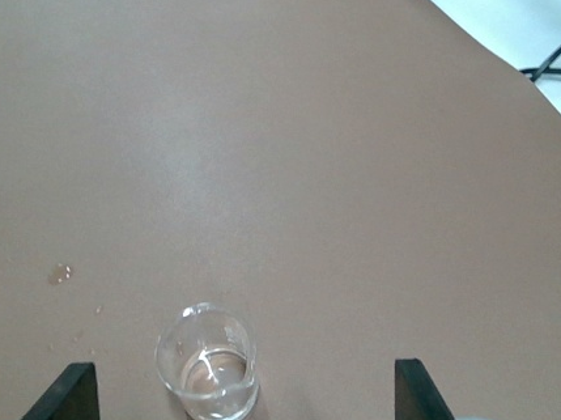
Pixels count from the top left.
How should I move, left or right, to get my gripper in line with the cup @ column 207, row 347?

Left.

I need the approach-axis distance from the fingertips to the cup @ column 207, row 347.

About 0.144 m.

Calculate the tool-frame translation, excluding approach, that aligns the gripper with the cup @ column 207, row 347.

Left by 0.034 m / down by 0.060 m.

